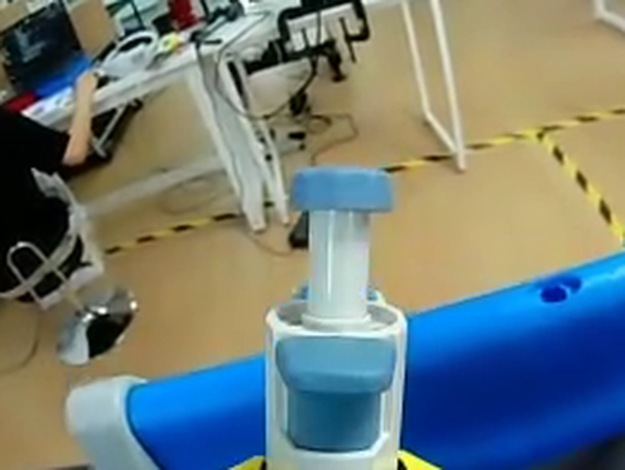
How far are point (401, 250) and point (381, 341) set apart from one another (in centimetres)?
160.1

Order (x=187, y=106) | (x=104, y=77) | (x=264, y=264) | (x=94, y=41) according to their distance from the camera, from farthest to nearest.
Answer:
(x=187, y=106) > (x=94, y=41) > (x=264, y=264) > (x=104, y=77)

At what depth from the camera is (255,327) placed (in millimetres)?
1587

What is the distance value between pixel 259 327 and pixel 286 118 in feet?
4.565

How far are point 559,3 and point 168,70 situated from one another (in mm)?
2929

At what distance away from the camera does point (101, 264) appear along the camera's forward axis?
81.49 inches

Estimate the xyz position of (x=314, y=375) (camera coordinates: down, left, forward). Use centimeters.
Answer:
(2.4, 0.0, 8.5)

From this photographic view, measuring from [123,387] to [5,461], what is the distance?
179.8cm

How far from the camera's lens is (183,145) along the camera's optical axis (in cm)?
277.3

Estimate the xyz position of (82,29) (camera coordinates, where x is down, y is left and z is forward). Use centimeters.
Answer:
(-129.1, 142.5, 275.4)

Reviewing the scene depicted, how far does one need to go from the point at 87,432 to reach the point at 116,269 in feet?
6.833

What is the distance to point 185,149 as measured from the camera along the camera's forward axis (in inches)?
107.37

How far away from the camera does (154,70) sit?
1.492m

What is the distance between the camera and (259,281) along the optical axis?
174.2 centimetres

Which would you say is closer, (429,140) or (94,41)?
(429,140)

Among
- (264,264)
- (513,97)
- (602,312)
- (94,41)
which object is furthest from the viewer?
(94,41)

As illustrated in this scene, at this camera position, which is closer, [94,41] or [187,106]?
[94,41]

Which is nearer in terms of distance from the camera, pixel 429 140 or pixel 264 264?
pixel 264 264

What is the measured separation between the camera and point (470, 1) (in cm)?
341.3

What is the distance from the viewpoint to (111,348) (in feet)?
5.596

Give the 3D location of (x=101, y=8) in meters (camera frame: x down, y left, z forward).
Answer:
(-1.529, 1.404, 2.955)

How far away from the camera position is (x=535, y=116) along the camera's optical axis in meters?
2.053

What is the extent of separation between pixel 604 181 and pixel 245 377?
1.851 metres
